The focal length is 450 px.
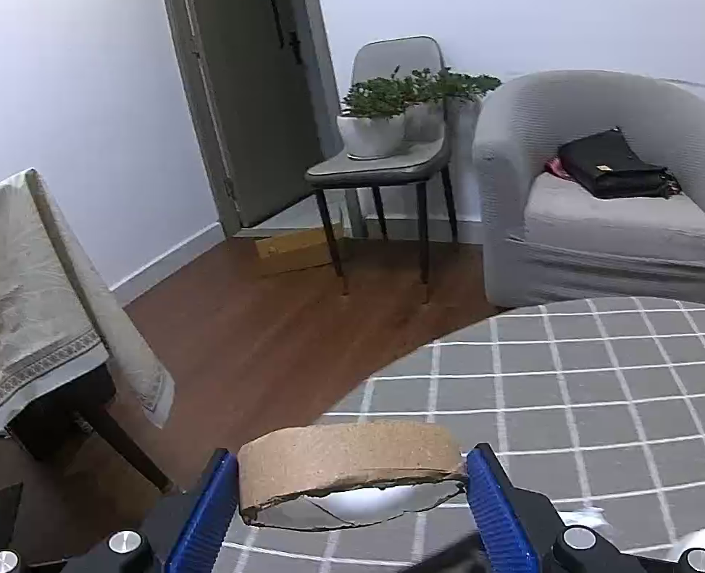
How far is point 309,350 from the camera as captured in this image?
1270 millimetres

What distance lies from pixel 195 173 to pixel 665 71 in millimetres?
2151

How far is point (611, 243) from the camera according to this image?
0.872 m

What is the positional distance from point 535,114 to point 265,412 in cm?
111.1

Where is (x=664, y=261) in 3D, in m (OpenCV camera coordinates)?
(0.696, -0.075, 0.818)

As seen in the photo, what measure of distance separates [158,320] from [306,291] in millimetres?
618

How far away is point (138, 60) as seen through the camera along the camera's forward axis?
1.764 metres

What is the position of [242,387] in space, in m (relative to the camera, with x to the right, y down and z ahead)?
(-0.302, 0.272, 1.170)

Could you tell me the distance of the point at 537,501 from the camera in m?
0.084

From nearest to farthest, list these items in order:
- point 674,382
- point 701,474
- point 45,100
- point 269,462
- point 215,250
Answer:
1. point 269,462
2. point 701,474
3. point 674,382
4. point 45,100
5. point 215,250

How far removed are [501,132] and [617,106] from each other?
586mm

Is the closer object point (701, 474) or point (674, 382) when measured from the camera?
point (701, 474)

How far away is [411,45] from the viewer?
4.651 feet

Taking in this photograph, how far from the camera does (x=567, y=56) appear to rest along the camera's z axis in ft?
4.005

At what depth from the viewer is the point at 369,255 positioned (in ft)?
5.882

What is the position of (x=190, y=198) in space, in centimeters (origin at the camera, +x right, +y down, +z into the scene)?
(-83.8, -47.4, 218.2)

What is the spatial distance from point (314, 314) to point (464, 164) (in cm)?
78.3

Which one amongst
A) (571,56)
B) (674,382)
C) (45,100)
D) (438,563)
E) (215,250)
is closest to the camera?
(438,563)

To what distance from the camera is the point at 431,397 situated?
26.0 centimetres

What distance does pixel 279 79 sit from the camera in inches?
98.99

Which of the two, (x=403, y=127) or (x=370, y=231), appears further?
(x=370, y=231)

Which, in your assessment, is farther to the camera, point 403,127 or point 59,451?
point 403,127

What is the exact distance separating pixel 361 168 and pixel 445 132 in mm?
347
